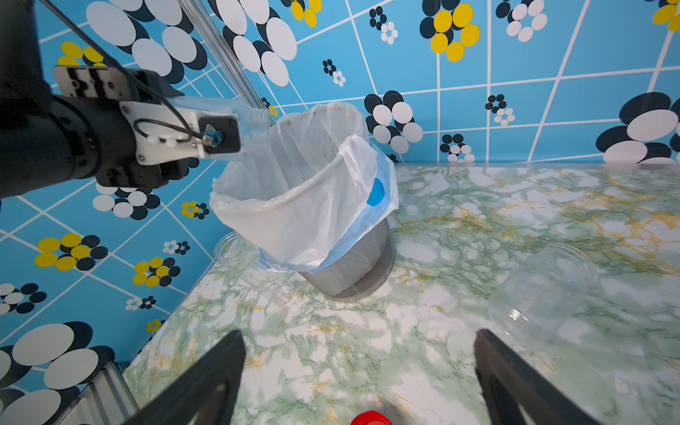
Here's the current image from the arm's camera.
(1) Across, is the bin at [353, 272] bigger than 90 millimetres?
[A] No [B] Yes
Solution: B
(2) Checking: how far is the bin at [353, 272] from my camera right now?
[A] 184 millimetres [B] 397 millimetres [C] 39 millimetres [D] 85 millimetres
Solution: B
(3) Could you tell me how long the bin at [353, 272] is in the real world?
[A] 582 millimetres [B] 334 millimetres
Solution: B
